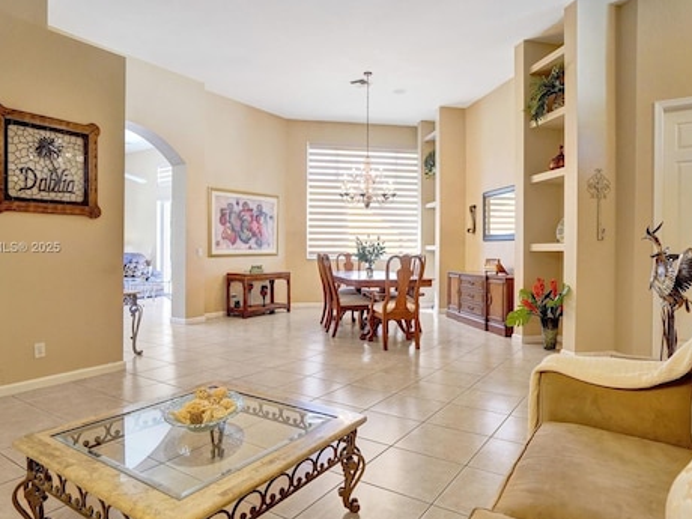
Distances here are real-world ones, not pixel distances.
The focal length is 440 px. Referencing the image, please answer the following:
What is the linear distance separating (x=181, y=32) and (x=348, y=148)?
3.93 m

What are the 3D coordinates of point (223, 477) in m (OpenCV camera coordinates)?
(-0.38, 0.68, 1.39)

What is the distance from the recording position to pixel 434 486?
210cm

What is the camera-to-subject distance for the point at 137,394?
3.38 metres

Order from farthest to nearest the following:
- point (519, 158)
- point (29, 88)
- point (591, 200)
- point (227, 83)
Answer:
point (227, 83)
point (519, 158)
point (591, 200)
point (29, 88)

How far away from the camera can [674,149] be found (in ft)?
13.2

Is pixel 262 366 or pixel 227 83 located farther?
pixel 227 83

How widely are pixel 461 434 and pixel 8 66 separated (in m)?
4.20

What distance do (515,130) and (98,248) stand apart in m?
4.76

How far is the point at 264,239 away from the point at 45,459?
244 inches

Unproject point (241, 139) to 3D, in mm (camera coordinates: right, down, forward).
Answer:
(-1735, -2009, 7199)

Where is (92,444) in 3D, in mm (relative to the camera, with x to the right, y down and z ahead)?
(-964, 702, 1685)

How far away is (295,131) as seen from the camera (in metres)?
8.04

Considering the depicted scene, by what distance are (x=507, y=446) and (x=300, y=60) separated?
4919 millimetres

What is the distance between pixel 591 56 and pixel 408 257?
8.74 ft

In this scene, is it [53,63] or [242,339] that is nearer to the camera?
[53,63]

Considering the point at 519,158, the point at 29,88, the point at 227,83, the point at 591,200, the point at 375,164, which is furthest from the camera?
the point at 375,164

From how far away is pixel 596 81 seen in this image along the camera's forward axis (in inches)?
165

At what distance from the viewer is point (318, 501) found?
6.58 feet

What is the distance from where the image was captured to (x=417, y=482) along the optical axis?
214 cm

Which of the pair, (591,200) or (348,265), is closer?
(591,200)

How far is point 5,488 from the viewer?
2100 mm

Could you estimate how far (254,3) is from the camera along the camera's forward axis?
164 inches
